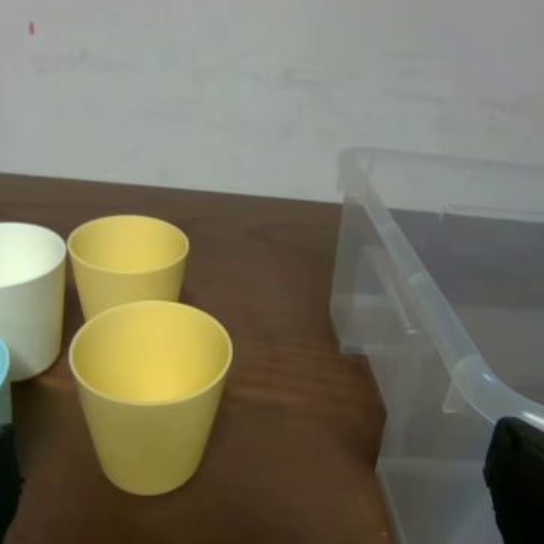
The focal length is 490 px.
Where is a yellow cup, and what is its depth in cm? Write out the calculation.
Position in the image: (151, 349)
Endpoints: (135, 302), (187, 478)
Apparent size = sqrt((187 - 135)**2 + (478 - 302)**2) = 184 px
Actual size ~ 9.8 cm
Distance = focal length * actual size / apparent size = 490 * 9.8 / 184 = 26.1 cm
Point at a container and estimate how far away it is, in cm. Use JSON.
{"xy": [528, 292], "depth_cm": 44.6}
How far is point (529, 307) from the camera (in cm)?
45.0
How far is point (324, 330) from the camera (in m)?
0.401
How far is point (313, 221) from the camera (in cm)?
57.0
